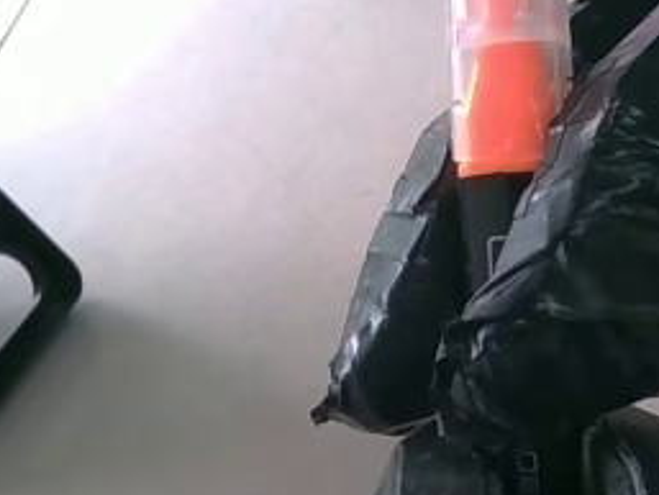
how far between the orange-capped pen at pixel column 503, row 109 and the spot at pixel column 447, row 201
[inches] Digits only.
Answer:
0.5
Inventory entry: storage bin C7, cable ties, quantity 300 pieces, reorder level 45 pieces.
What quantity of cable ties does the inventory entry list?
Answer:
The entry lists 300 pieces.
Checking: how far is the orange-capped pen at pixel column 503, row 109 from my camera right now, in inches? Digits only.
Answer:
3.7
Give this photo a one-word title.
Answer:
Grip
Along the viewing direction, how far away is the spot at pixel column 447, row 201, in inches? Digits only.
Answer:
4.0
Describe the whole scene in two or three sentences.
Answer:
A gripper with black, crinkled, shiny fingers holds a black and orange marker with a clear part at its end. Below is a plain pale surface, and part of a black object with a rounded corner and an opening shows at the left edge.
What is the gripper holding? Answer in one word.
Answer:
Marker
